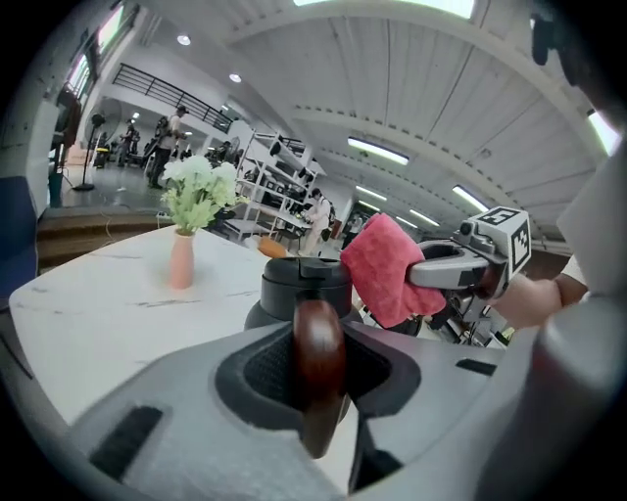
Operator: Is the surface at (x=400, y=160) less than 3 feet out from the lens? Yes or no?
Robot: No.
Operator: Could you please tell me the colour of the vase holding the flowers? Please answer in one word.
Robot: Pink
Operator: Check which of the surface at (x=386, y=337) and the surface at (x=323, y=112) is farther from the camera.
Robot: surface at (x=323, y=112)
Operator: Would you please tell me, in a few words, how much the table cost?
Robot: Can't tell from the photo.
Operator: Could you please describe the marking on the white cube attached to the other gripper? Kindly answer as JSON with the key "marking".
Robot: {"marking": "black and white square fiducial-style pattern"}
Operator: What's the distance from my viewpoint to the cloth located at (x=388, y=269), in feet? Digits only.
Robot: 0.5
